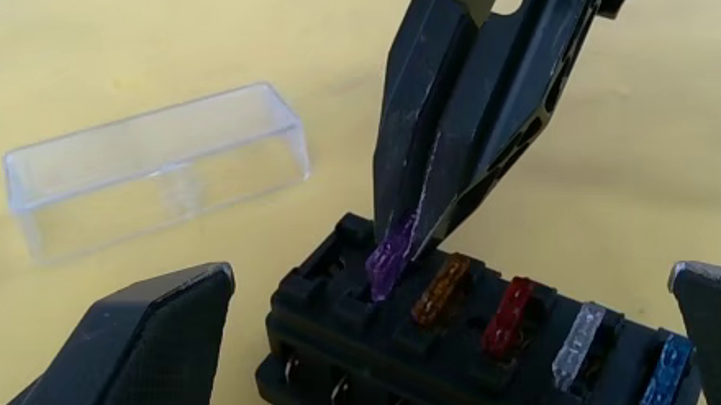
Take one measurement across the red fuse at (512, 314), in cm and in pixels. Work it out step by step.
True span ≈ 1.9 cm
Edge pixels: (492, 356), (529, 281)
Span in pixels = √((529 - 492)² + (356 - 281)²) = 84 px
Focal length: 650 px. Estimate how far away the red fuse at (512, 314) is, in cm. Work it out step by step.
Distance = focal length · true span / span in pixels = 650 · 1.9 / 84 = 14.7 cm
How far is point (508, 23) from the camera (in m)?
0.130
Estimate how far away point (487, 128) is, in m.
0.131
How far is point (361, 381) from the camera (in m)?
0.153
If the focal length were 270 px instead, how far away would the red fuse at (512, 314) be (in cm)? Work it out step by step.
Distance = focal length · true span / span in pixels = 270 · 1.9 / 84 = 6.1 cm
